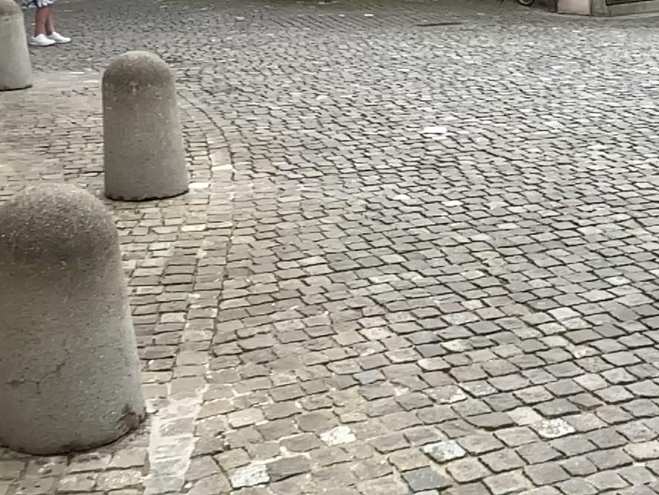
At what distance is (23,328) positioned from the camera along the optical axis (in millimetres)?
3440

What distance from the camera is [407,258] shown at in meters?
4.87

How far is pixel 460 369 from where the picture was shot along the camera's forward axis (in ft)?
12.5

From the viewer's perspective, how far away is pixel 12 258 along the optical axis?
343 centimetres

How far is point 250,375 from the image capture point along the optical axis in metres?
3.87

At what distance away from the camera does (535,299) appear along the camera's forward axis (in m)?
4.37
